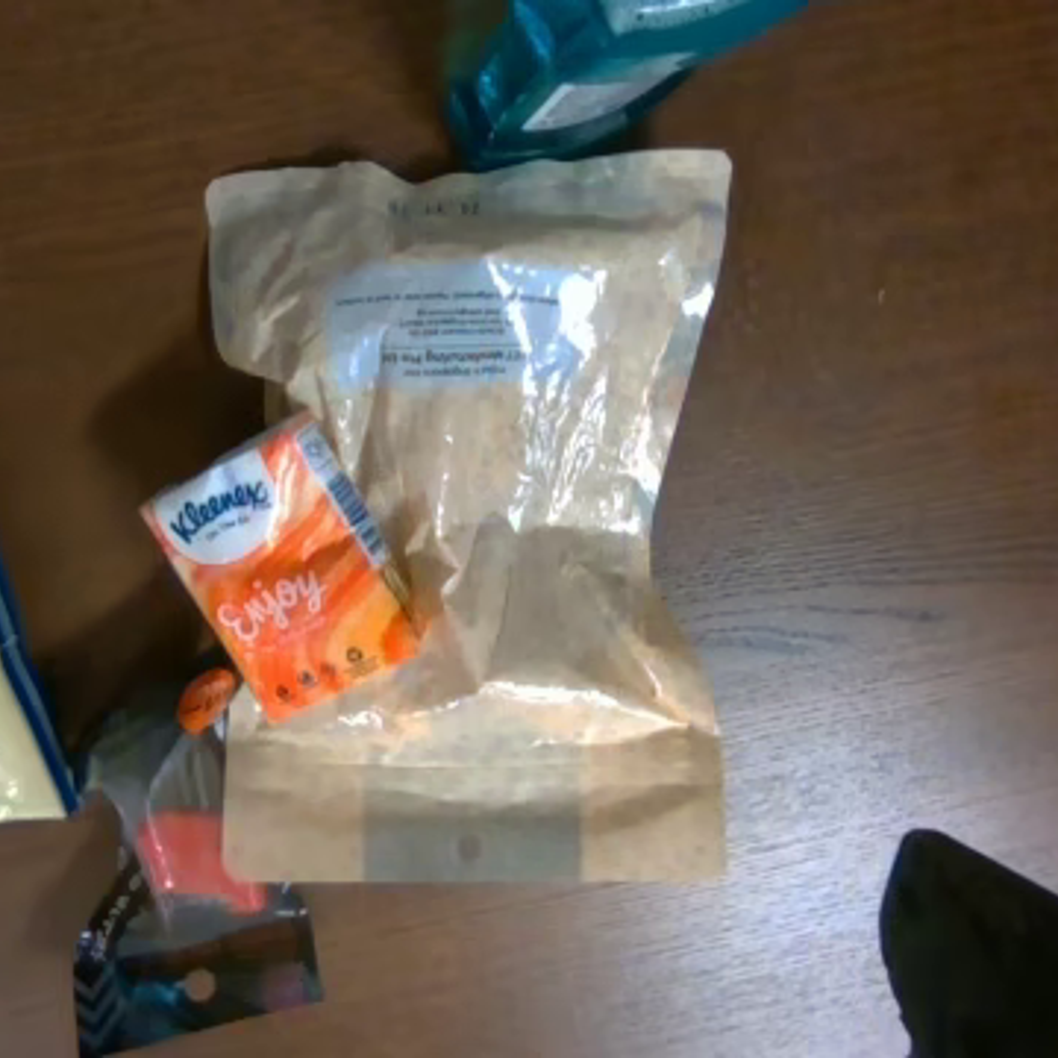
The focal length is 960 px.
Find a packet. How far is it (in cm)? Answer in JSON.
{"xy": [468, 310], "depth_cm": 26.1}
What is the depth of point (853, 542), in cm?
32.5
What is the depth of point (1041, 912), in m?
0.07
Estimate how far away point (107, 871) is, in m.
0.32
